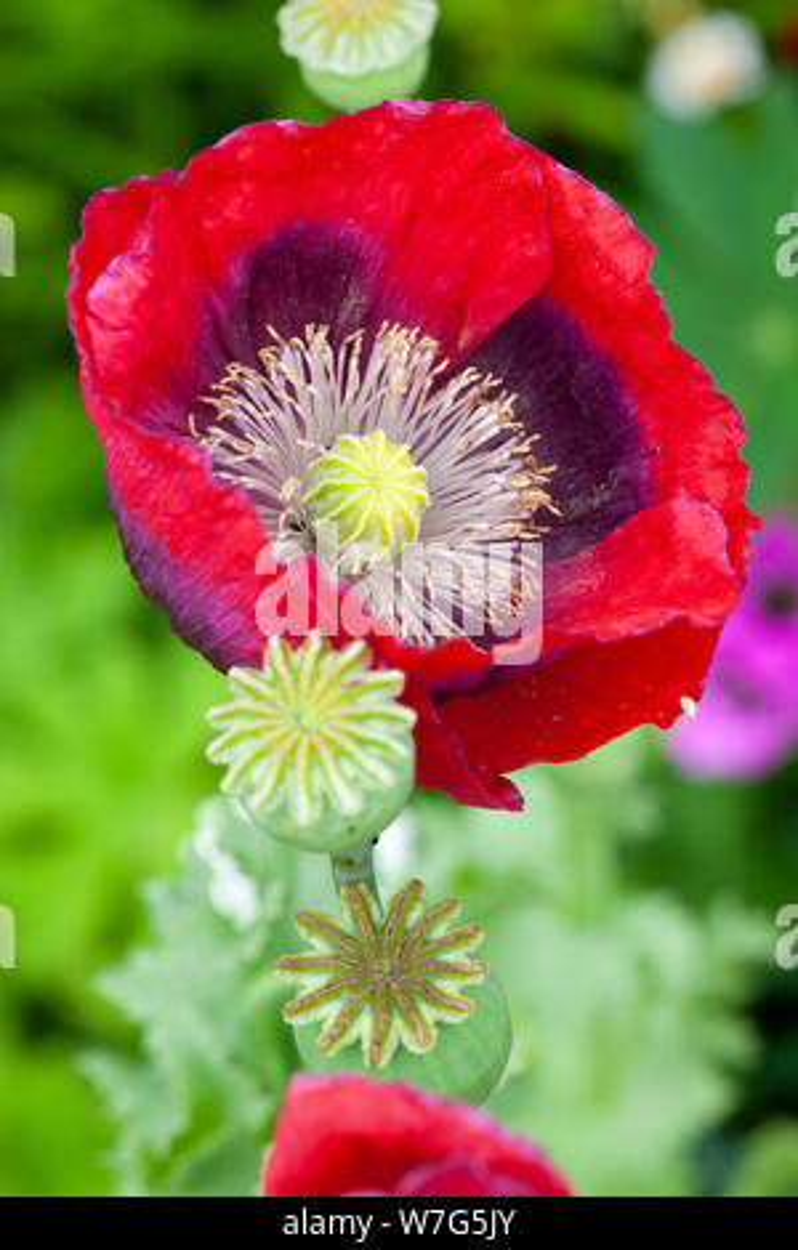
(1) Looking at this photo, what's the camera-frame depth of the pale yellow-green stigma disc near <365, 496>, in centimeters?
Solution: 39.3
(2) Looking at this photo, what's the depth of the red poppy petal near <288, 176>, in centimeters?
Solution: 40.0
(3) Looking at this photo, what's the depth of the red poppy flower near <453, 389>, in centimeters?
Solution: 42.2
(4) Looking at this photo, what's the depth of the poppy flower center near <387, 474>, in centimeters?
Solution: 39.5
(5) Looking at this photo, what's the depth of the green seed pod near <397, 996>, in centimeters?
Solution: 36.4
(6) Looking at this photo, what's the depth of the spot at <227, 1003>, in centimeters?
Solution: 46.7
